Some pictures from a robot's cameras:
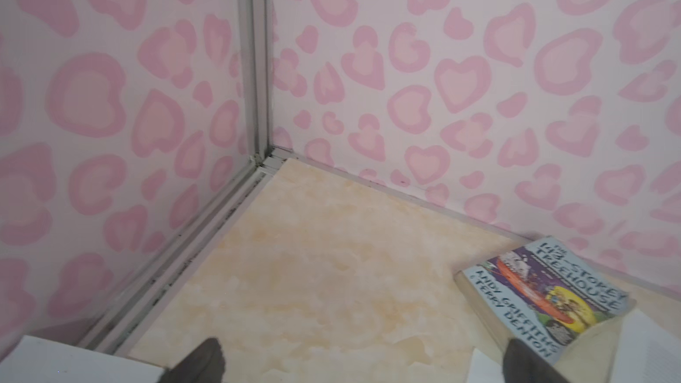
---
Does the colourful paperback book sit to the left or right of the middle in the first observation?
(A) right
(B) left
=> (A)
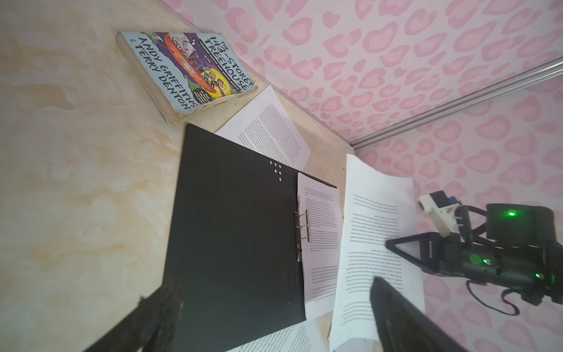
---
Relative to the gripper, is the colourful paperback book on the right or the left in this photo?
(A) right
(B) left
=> (B)
